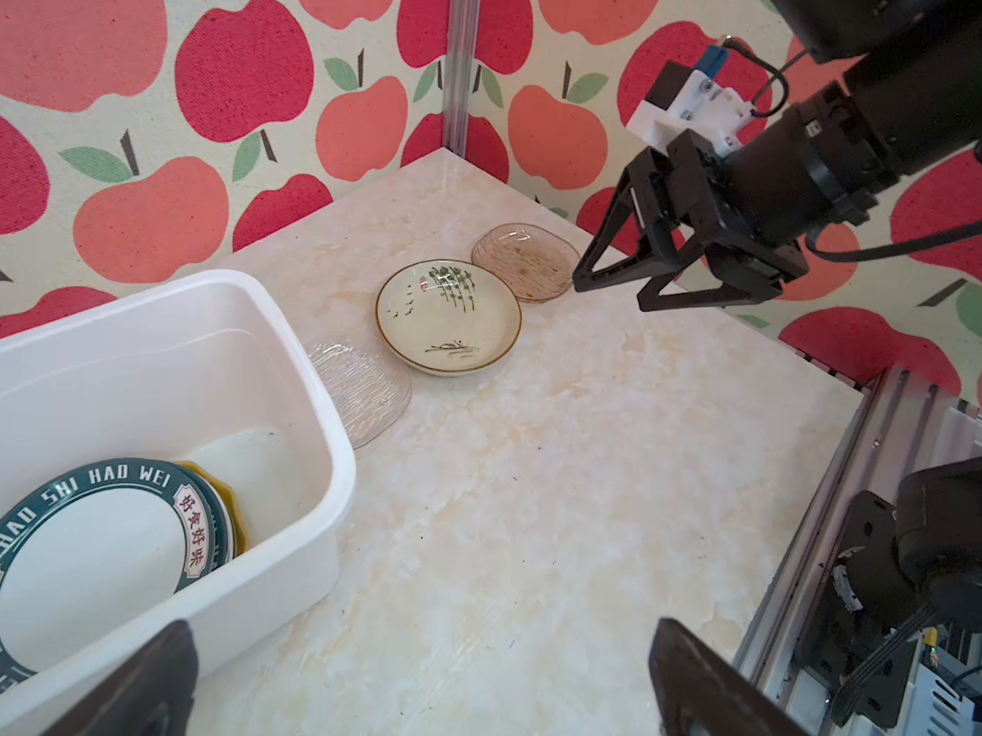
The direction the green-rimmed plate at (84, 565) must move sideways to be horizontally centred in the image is right.
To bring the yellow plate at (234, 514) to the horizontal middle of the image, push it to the right.
